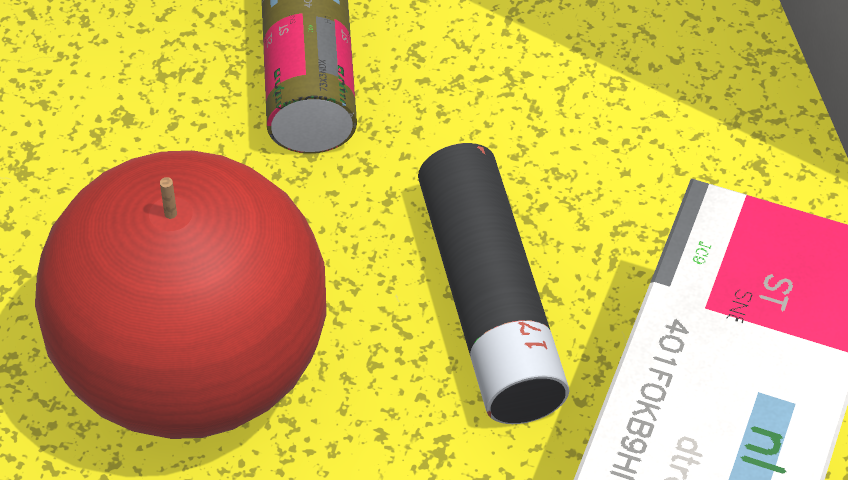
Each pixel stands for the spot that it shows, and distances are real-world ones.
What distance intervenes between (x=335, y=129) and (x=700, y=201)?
0.309 ft

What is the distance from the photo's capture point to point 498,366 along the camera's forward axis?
1.488ft

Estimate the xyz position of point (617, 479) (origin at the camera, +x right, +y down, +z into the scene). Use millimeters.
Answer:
(37, 46, 413)

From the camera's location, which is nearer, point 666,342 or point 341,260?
point 666,342

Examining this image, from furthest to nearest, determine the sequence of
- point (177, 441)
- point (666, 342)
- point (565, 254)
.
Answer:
1. point (565, 254)
2. point (177, 441)
3. point (666, 342)

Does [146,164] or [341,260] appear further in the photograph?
[341,260]

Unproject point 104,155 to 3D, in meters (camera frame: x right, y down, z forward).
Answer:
(-0.075, -0.020, 0.508)

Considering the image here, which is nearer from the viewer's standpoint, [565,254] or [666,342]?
[666,342]

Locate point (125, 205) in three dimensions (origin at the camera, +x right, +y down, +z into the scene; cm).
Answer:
(-6.0, -0.7, 43.0)

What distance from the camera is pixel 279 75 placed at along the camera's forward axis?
499 mm

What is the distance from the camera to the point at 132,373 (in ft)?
1.393

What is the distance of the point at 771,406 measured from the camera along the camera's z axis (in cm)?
42.3

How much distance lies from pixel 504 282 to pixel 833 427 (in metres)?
0.081

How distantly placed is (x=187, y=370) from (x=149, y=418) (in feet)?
0.054

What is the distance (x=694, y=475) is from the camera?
1.356 ft

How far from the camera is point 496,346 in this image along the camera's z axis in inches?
17.95

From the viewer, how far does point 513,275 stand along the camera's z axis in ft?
1.529

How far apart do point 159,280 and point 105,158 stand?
9.3cm

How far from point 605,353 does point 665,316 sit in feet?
0.139

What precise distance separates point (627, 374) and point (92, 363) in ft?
0.349

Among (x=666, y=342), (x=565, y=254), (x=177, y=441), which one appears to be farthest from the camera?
(x=565, y=254)

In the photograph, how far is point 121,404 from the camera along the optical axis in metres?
0.431

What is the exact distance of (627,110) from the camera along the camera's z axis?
20.36 inches
